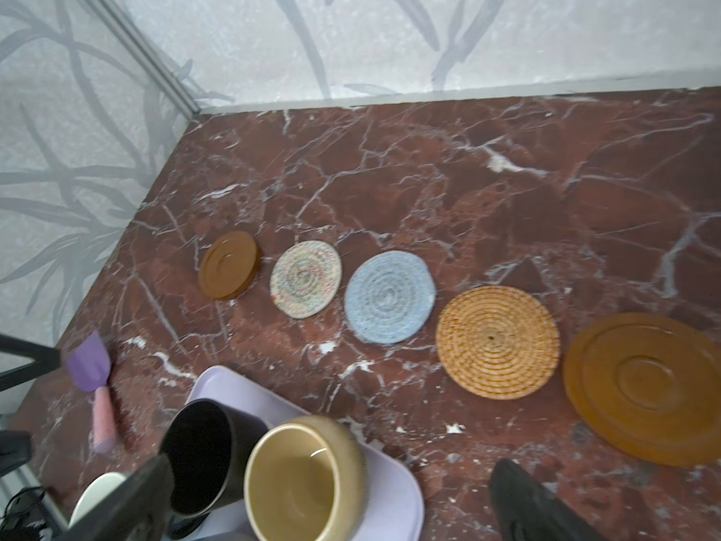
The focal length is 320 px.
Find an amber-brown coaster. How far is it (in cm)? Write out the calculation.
Pixel: (657, 388)
Edges: (628, 453), (689, 326)
Apparent size = sqrt((689 - 628)^2 + (453 - 326)^2) = 141 px
Actual size: about 10.7 cm
Distance from the camera = focal length * actual size / apparent size = 320 * 10.7 / 141 = 24.3 cm
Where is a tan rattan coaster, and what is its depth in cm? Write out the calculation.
Pixel: (498, 340)
Edges: (498, 286), (498, 399)
Apparent size = 399 - 286 = 113 px
Actual size: about 10.4 cm
Distance from the camera = focal length * actual size / apparent size = 320 * 10.4 / 113 = 29.5 cm
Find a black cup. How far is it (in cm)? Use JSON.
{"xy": [211, 436], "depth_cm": 33.7}
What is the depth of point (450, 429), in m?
0.304
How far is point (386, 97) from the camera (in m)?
0.536
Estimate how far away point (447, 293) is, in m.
0.356
